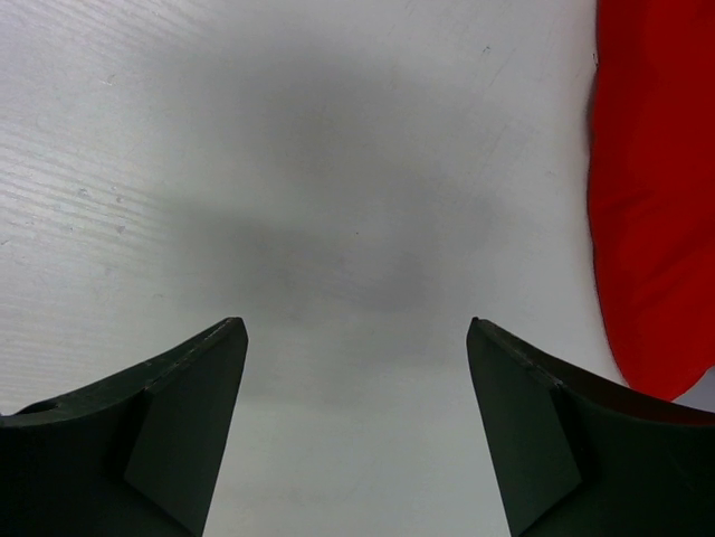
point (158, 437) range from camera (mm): 86
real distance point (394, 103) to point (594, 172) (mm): 104
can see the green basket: False.
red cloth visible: True.
